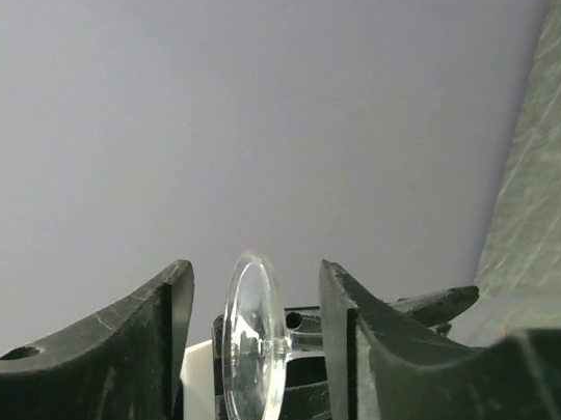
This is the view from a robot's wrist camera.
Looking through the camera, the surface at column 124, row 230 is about 0.648 m away.
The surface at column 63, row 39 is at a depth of 0.621 m.
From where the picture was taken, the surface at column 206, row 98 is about 0.662 m away.
